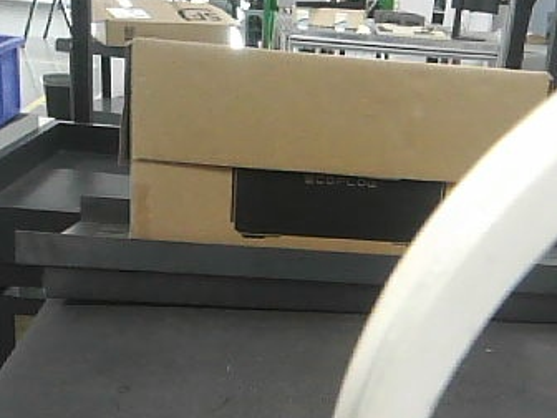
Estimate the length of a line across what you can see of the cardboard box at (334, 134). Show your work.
Physical size: about 21.5 cm
Edges: (324, 250), (341, 56)
Size in pixels = sqrt((341 - 324)^2 + (250 - 56)^2) = 195 px
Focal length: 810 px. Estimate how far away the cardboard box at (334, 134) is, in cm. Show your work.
Depth = focal length * physical size / size in pixels = 810 * 21.5 / 195 = 89.3 cm
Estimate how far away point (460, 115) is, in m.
0.902
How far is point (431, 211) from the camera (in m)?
0.935
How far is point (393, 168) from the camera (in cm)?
91.3
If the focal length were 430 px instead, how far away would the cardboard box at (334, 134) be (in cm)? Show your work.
Depth = focal length * physical size / size in pixels = 430 * 21.5 / 195 = 47.4 cm
